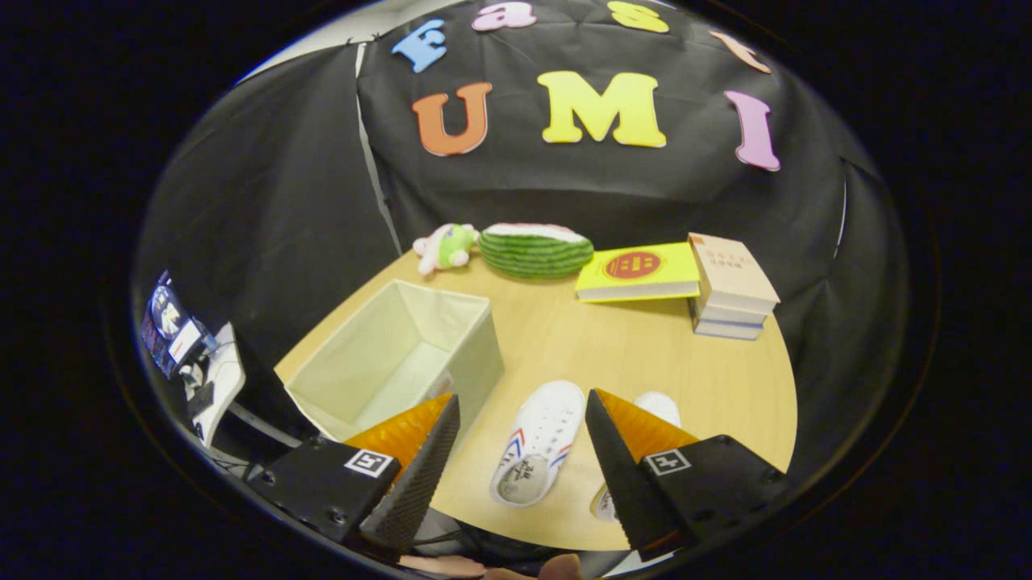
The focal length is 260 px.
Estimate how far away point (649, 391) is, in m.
0.376
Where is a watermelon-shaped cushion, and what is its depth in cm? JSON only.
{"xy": [534, 250], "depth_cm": 58.5}
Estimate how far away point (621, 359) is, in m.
0.438
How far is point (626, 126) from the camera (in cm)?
54.1
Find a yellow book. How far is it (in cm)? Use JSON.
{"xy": [639, 273], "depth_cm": 52.1}
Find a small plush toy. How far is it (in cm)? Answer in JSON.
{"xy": [444, 246], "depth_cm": 68.4}
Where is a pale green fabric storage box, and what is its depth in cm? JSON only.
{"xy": [379, 379], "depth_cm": 41.4}
